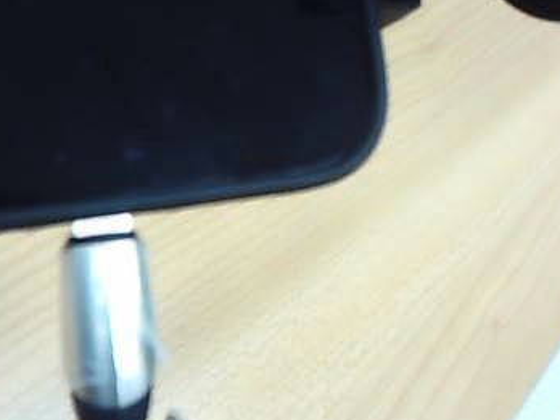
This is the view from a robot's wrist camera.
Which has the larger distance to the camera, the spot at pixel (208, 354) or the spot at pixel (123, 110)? That would be the spot at pixel (208, 354).
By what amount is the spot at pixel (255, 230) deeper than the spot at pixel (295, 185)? Around 13.4 centimetres deeper.
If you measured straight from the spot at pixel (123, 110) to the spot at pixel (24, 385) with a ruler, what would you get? About 10.6 centimetres.
